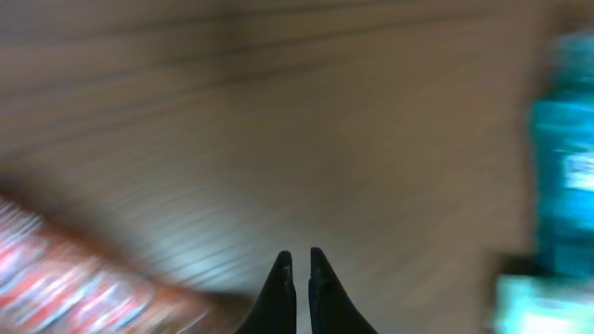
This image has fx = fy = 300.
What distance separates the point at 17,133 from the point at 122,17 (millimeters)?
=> about 85 mm
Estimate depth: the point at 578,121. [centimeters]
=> about 21.2 cm
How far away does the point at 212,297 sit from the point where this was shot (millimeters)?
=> about 198 mm
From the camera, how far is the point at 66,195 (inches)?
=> about 6.7 in
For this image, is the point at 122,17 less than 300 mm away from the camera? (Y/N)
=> Y
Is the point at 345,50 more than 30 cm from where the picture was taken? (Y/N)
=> N
